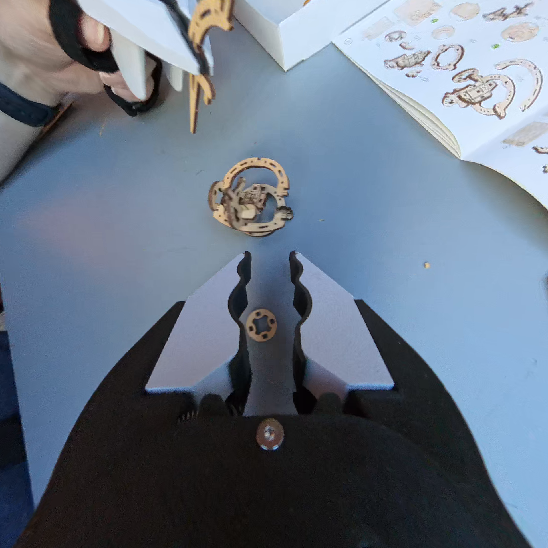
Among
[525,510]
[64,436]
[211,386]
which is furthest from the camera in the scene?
[64,436]

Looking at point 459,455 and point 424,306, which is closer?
point 459,455

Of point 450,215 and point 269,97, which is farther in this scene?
point 269,97

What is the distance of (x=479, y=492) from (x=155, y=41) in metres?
0.196

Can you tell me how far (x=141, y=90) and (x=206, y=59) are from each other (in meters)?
0.062

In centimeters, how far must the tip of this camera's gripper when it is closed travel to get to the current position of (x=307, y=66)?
17.9

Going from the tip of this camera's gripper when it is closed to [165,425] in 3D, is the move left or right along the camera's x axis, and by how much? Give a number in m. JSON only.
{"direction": "left", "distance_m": 0.024}

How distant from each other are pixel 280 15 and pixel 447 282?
0.285 meters

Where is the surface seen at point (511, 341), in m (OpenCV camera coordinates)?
(0.134, 0.038, 0.129)

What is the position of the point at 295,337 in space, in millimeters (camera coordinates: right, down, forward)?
(7, 22, 78)

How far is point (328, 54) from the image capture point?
0.659 feet

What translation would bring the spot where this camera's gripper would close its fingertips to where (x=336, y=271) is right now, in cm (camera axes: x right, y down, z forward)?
(4.5, 1.2, 0.5)

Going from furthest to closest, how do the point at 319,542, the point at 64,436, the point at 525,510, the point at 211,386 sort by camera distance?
the point at 64,436 → the point at 525,510 → the point at 211,386 → the point at 319,542

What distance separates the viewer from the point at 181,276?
0.595 ft

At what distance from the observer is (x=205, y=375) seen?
66 mm

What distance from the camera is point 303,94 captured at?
19.7 centimetres

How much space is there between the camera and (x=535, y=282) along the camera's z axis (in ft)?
0.437

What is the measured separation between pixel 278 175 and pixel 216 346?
12.0 centimetres

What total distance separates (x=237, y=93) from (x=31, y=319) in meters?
0.272

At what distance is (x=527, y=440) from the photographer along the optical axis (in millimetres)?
118

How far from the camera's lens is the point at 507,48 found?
158 mm

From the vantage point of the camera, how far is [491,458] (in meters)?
0.120

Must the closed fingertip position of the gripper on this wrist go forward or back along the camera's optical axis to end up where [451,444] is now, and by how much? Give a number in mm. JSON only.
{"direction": "back", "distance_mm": 101}

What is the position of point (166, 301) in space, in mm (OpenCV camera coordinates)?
(-84, 21, 179)

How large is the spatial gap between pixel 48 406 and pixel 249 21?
366 millimetres

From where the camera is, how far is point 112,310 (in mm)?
187

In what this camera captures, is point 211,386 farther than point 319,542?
Yes
